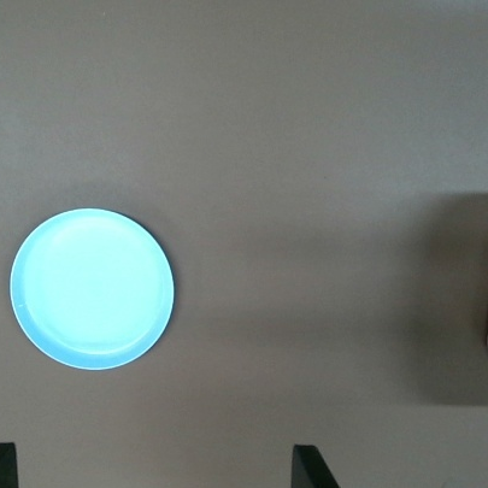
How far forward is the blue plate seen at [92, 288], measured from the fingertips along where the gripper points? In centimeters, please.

Estimated 38.3 centimeters.

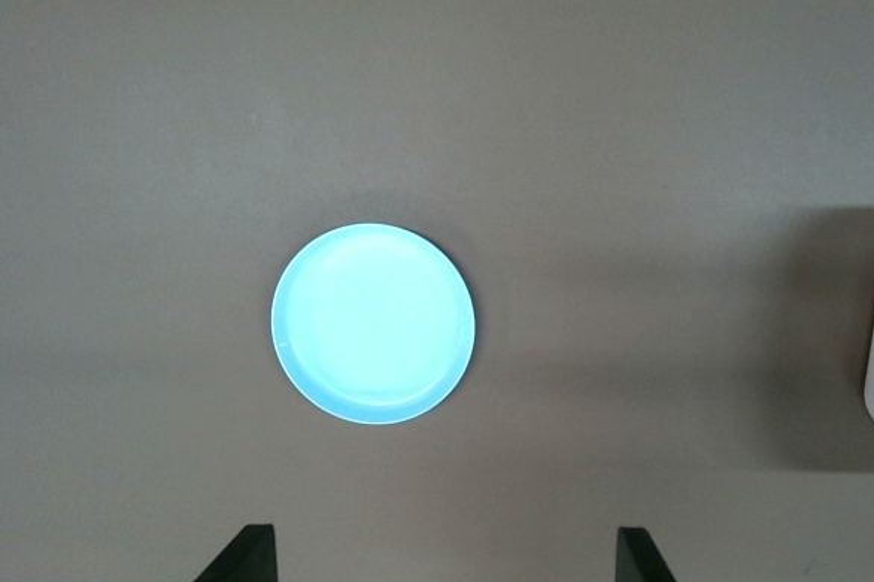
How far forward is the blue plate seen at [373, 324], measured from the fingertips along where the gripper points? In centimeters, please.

Estimated 38.1 centimeters.

